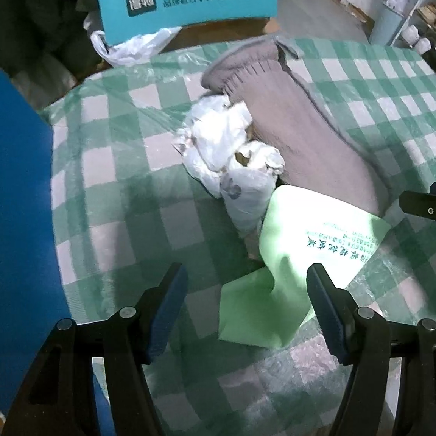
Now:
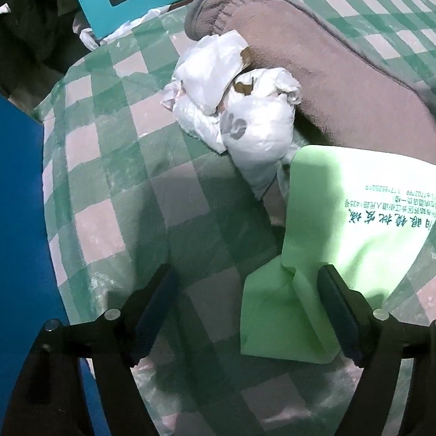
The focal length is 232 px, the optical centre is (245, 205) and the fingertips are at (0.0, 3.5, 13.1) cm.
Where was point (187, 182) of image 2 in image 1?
[189, 217]
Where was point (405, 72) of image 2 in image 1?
[373, 140]
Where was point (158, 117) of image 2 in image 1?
[168, 155]
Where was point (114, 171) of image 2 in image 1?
[128, 196]
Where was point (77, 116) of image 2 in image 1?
[94, 135]
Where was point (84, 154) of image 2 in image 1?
[100, 175]
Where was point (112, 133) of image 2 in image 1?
[127, 161]
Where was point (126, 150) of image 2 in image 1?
[139, 180]
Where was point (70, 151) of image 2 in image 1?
[87, 169]
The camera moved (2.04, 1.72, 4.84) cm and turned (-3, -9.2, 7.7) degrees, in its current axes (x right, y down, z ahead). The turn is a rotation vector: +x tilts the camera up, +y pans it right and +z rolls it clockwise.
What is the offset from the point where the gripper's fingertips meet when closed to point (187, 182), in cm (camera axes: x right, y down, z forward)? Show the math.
In image 1: (189, 217)
Lens distortion: small
Without the rotation = (189, 217) rotated by (3, 9.2, -7.7) degrees = (228, 209)
Parallax in x = 228 - 187 = 41 px
Pixels from centre = 228 - 245 = -17 px
Depth = (focal length * move right - pixels from centre * move ahead) / parallax = (232 * 2.04 - (-17) * 4.84) / 41 = (473.28 - (-82.28)) / 41 = 555.56 / 41 = 13.6 cm
Right of the camera = (x - centre x) * depth / focal length = (187 - 245) * 13.6 / 232 = -3.4 cm
Down from the camera = (y - centre y) * depth / focal length = (182 - 205) * 13.6 / 232 = -1.3 cm
Offset = (right, down, depth) - fingertips = (-3.4, -1.3, 13.6) - (0.0, 3.5, 13.1) = (-3.4, -4.8, 0.5) cm
Between the fingers? no
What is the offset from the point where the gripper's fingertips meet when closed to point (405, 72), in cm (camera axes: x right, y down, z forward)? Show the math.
In image 1: (373, 140)
Lens distortion: too large to triangulate
Estimated depth: about 15.8 cm
Right of the camera: about 15.5 cm
Down from the camera: about -13.0 cm
Offset = (right, down, depth) - fingertips = (15.5, -13.0, 15.8) - (0.0, 3.5, 13.1) = (15.5, -16.5, 2.7) cm
Between the fingers? no
